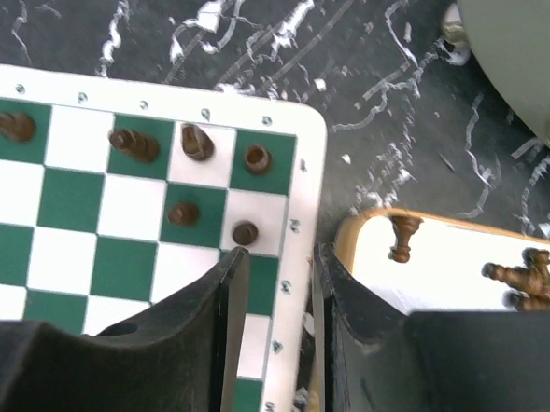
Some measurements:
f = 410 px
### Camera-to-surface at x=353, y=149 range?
0.247 m.

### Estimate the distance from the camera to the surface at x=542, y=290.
0.223 m.

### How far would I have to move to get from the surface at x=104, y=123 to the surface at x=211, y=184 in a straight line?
0.074 m.

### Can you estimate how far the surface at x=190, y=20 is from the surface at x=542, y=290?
0.264 m.

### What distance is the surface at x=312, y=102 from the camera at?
0.249 m.

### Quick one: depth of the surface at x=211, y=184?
0.247 m.

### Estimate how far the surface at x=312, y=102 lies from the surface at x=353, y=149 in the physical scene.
0.039 m.

